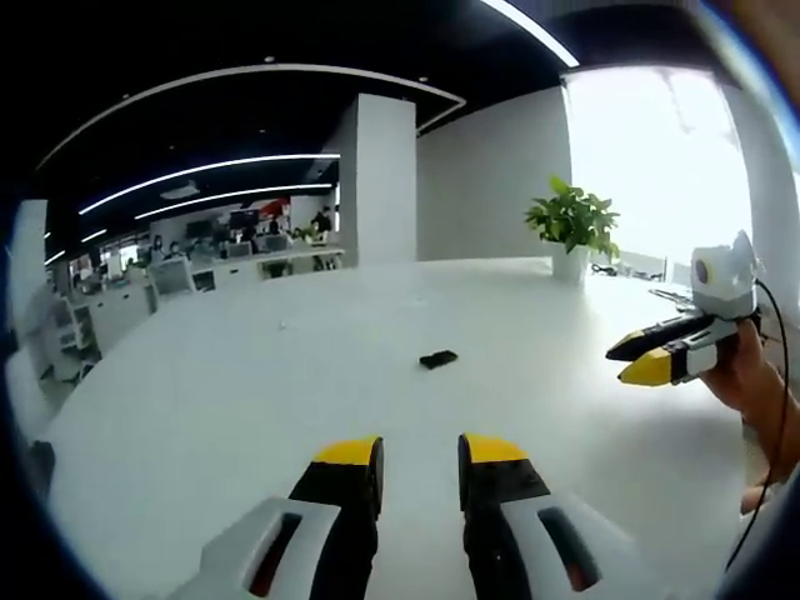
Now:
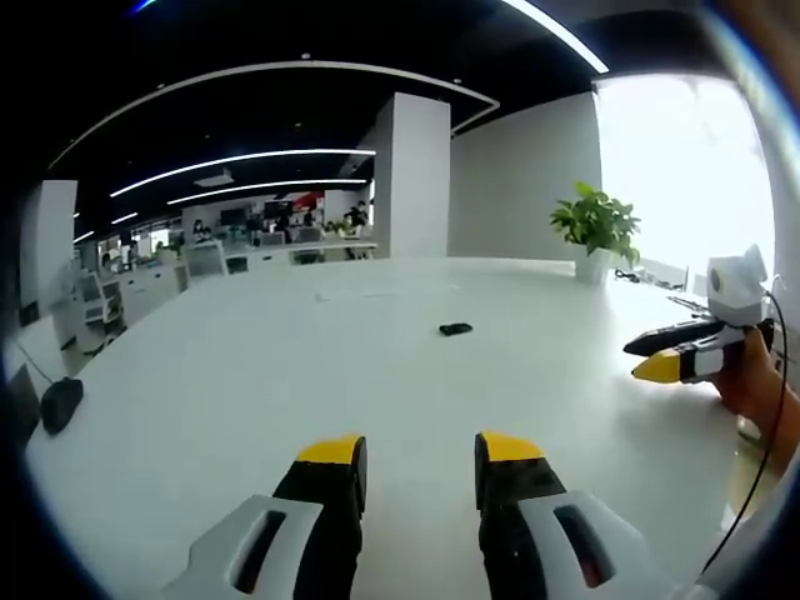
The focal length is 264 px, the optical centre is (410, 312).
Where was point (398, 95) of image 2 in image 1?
[361, 96]
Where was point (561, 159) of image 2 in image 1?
[530, 155]
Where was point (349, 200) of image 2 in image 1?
[315, 206]
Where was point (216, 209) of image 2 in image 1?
[183, 221]
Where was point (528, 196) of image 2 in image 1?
[496, 194]
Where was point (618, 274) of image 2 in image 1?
[594, 268]
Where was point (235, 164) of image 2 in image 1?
[200, 174]
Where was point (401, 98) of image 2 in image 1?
[365, 99]
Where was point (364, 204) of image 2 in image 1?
[329, 209]
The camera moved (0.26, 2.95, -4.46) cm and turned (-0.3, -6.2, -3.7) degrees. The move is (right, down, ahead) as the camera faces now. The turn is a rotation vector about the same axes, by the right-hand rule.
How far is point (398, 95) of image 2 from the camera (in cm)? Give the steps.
Match in image 1: (361, 96)
Lens distortion: too large to triangulate
Estimated depth ≈ 200.2 cm
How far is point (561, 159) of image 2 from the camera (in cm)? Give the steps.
Match in image 1: (530, 155)
Lens distortion: too large to triangulate
Estimated depth ≈ 185.0 cm
